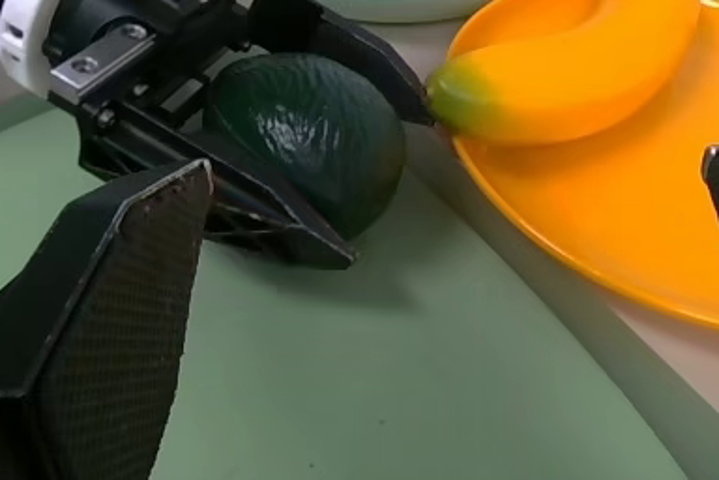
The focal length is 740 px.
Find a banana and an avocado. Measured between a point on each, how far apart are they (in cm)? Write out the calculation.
Banana: pixel (549, 89), depth ~ 24.0 cm
Avocado: pixel (298, 111), depth ~ 20.1 cm
Gap across the image ~ 7.7 cm
Depth gap = 24.0 - 20.1 = 3.9 cm
Straight-line distance = sqrt(gap across the image**2 + depth gap**2) = sqrt(7.7**2 + 3.9**2) = 8.6 cm
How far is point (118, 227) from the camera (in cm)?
7.3
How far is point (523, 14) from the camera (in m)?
0.314
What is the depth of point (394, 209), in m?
0.242
